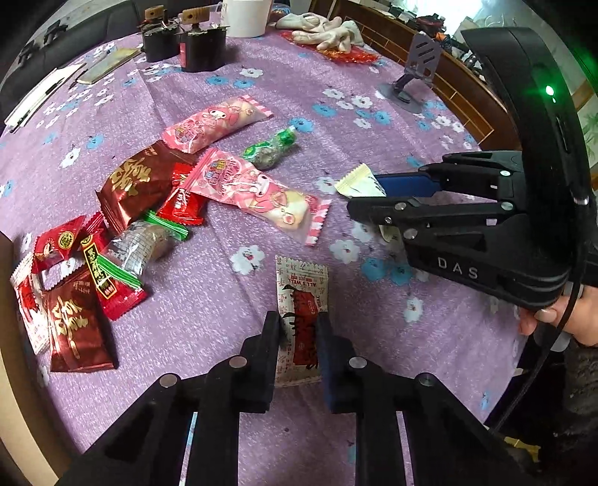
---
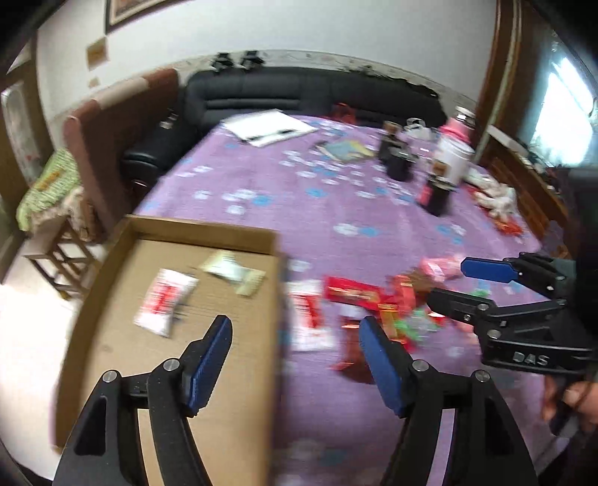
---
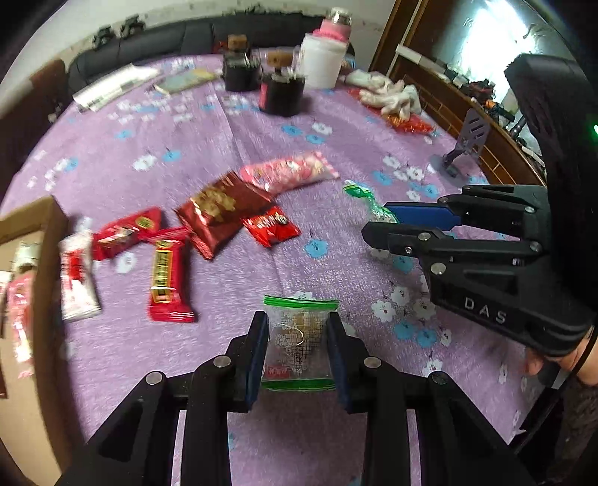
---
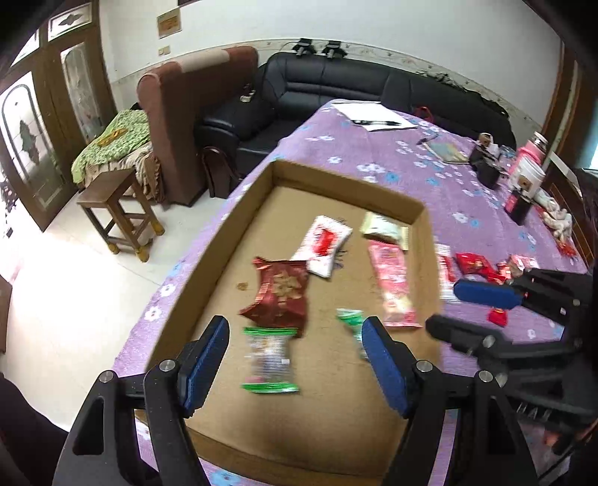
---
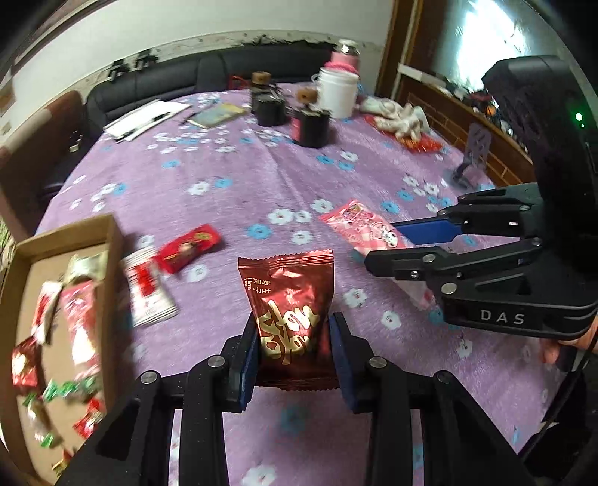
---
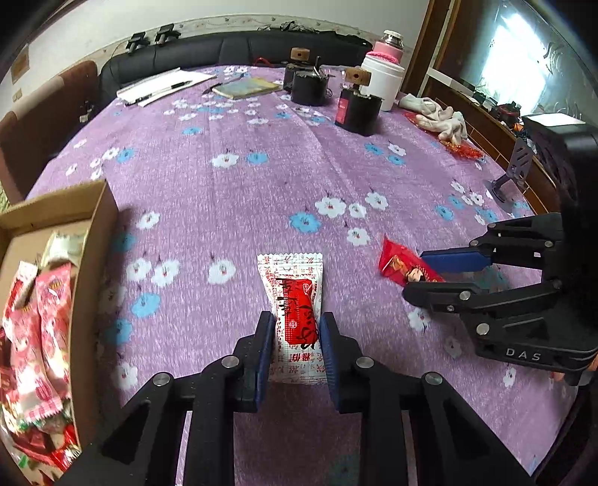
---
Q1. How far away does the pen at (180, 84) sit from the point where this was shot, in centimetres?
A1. 33.2 cm.

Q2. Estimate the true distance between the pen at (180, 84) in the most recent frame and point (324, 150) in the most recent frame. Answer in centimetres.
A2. 38.0 cm.

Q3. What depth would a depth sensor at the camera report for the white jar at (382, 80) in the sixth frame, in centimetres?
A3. 30.5 cm.

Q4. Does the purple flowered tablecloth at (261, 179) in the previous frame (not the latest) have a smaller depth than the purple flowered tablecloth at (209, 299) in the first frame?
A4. No.

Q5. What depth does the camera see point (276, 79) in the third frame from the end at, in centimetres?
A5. 116.8 cm.

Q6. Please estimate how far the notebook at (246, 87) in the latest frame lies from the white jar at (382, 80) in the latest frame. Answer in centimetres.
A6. 25.1 cm.

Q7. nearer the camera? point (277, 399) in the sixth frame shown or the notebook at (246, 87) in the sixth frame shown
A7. Point (277, 399) in the sixth frame shown.

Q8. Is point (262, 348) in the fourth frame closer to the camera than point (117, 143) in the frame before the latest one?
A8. Yes.

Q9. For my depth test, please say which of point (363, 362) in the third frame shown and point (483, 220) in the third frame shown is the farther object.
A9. Point (483, 220) in the third frame shown.

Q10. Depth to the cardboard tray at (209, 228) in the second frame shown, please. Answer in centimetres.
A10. 24.7 cm.

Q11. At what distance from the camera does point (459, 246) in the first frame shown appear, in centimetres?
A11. 7.7 cm.

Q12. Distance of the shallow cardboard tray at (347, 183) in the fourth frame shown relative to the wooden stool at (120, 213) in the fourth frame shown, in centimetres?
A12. 110.4 cm.

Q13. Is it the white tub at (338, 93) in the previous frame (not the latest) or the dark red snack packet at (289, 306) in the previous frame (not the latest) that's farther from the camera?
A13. The white tub.

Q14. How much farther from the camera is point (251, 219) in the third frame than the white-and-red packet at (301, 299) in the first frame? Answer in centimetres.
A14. 4.6 cm.

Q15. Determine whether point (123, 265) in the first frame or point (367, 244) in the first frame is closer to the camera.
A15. Point (123, 265) in the first frame.

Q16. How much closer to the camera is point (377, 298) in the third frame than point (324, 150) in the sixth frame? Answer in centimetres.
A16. 5.6 cm.

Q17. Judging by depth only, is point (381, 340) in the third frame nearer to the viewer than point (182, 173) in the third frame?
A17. Yes.

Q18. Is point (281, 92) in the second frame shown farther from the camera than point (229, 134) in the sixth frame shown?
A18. Yes.

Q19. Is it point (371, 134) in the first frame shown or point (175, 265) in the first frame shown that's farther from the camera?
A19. Point (371, 134) in the first frame shown.

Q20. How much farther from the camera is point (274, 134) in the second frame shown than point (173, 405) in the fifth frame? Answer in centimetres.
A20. 43.1 cm.

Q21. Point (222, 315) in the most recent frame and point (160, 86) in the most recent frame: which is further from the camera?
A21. Point (160, 86) in the most recent frame.

